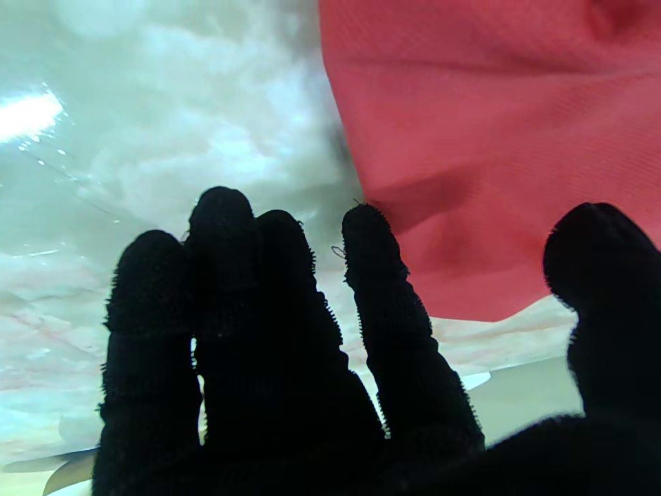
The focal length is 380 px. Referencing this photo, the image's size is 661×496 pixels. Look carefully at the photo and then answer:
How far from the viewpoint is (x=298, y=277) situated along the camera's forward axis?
0.346 feet

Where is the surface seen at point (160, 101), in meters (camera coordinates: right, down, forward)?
(-0.049, -0.042, 0.107)

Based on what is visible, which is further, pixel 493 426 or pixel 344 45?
pixel 493 426

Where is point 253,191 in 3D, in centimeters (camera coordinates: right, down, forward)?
(-2.9, -2.1, 14.3)

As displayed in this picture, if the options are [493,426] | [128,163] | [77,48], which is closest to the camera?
[77,48]

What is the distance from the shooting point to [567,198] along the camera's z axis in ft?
0.55

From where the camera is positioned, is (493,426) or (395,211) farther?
(493,426)

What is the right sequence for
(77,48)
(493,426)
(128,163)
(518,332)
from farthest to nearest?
(493,426), (518,332), (128,163), (77,48)

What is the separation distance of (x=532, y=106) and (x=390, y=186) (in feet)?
0.17

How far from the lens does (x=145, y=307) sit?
3.63 inches

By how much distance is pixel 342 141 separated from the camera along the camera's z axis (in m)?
0.13

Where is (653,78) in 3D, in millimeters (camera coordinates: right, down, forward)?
(104, -54, 119)

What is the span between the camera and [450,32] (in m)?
0.10

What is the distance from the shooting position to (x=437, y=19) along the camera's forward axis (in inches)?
3.69

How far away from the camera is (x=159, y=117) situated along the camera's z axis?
4.39 inches

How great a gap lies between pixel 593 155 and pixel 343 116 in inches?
4.19

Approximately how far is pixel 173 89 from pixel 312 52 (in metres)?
0.04

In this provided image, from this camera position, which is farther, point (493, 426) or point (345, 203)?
point (493, 426)

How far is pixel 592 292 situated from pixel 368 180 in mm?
86

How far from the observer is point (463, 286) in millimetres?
212

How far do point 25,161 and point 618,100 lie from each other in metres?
0.20

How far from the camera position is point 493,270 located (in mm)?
204

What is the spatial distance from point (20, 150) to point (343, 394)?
12.0cm
